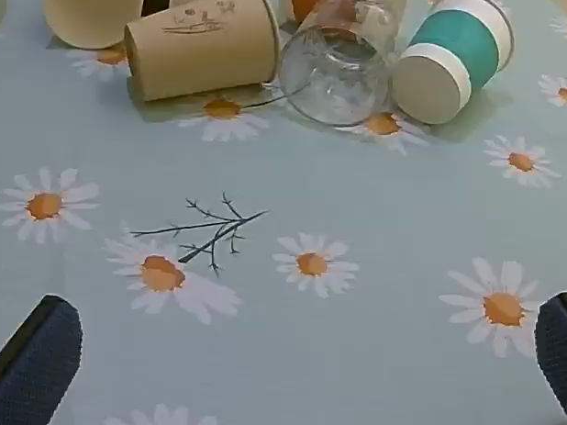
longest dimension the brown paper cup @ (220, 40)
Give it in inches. 3.6
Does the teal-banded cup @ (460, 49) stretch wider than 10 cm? no
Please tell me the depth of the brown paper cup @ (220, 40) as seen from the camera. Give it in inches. 13.2
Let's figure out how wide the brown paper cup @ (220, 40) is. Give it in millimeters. 56
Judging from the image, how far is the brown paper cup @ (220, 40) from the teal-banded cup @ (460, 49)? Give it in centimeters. 15.7
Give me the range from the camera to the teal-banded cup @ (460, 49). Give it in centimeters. 36.7
